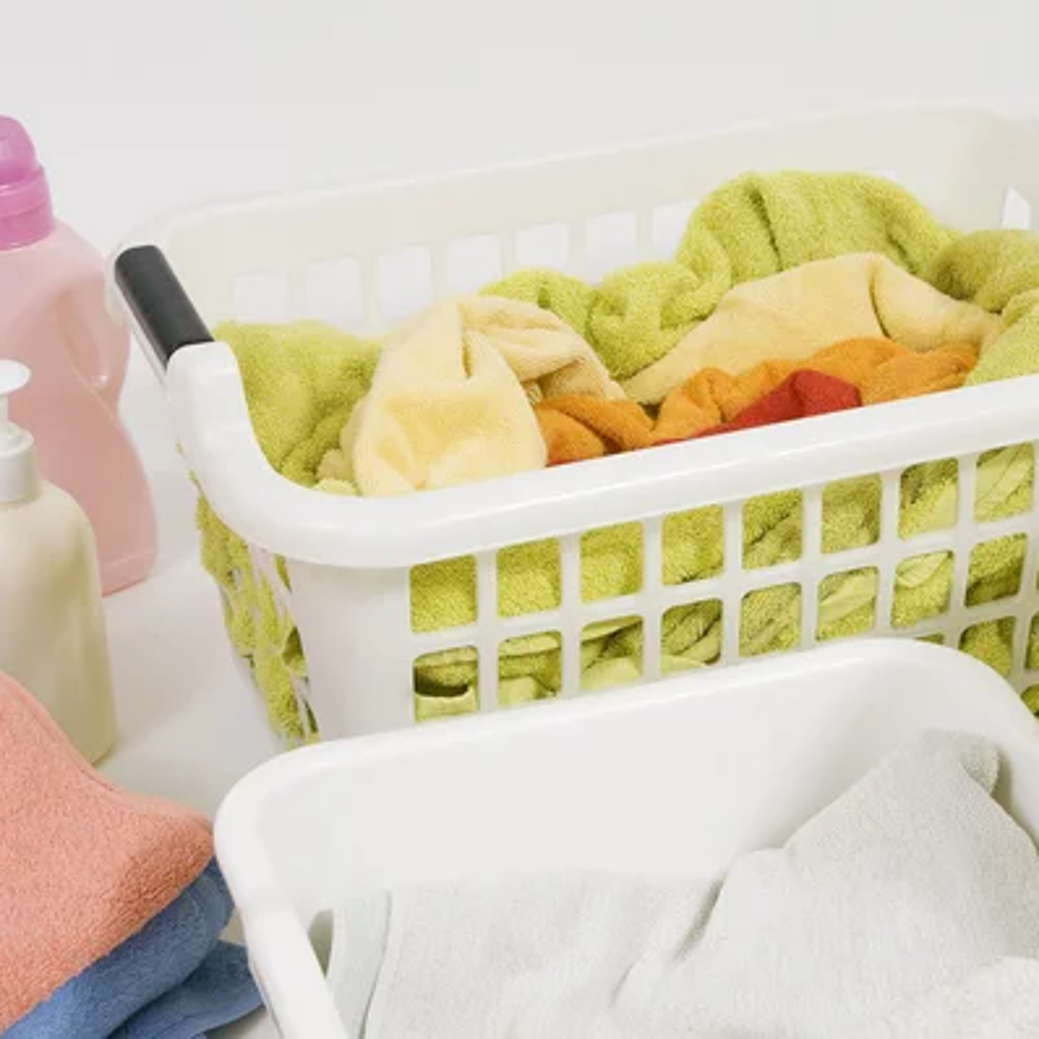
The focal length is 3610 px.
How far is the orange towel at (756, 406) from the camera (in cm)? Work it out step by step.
Edge pixels: (540, 434), (975, 351)
Physical size ~ 21.3 cm
Size in pixels = sqrt((975 - 540)**2 + (434 - 351)**2) = 443 px
Distance = focal length * physical size / size in pixels = 3610 * 21.3 / 443 = 173.6 cm
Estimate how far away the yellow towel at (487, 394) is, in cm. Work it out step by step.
Edge pixels: (359, 398), (623, 398)
Physical size ~ 12.0 cm
Size in pixels = 623 - 359 = 264 px
Distance = focal length * physical size / size in pixels = 3610 * 12.0 / 264 = 164.1 cm
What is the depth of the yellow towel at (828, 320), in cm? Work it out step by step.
Edge pixels: (621, 384), (994, 317)
Physical size ~ 19.0 cm
Size in pixels = sqrt((994 - 621)**2 + (384 - 317)**2) = 379 px
Distance = focal length * physical size / size in pixels = 3610 * 19.0 / 379 = 181.0 cm
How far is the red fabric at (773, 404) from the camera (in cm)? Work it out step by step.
Edge pixels: (698, 436), (862, 403)
Physical size ~ 7.9 cm
Size in pixels = sqrt((862 - 698)**2 + (436 - 403)**2) = 167 px
Distance = focal length * physical size / size in pixels = 3610 * 7.9 / 167 = 170.8 cm
